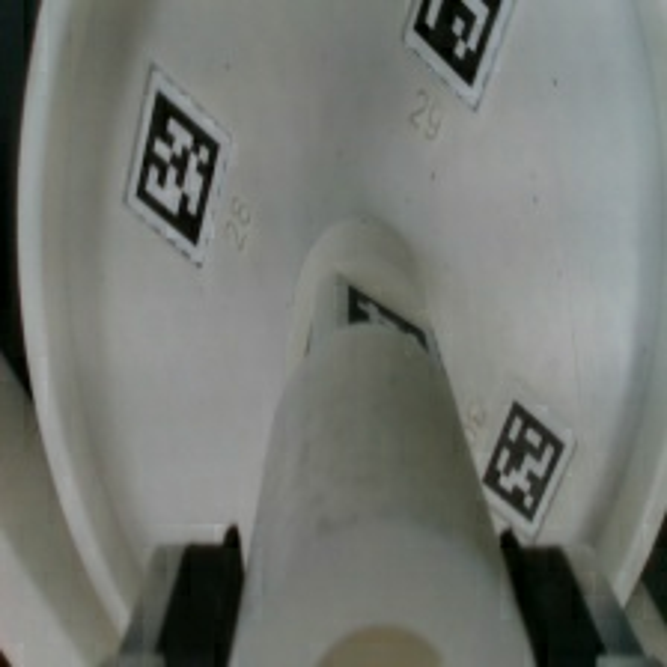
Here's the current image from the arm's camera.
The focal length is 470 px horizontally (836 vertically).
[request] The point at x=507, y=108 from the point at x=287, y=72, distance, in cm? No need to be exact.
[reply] 7
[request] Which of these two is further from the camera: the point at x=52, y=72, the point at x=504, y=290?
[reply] point at x=504, y=290
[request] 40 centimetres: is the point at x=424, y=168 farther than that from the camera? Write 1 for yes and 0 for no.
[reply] 0
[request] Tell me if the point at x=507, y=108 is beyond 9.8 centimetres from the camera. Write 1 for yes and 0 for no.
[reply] 1
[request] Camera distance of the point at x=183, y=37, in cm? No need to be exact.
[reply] 14
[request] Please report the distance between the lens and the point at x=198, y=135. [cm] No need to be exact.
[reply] 14
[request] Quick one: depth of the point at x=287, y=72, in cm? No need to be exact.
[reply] 14
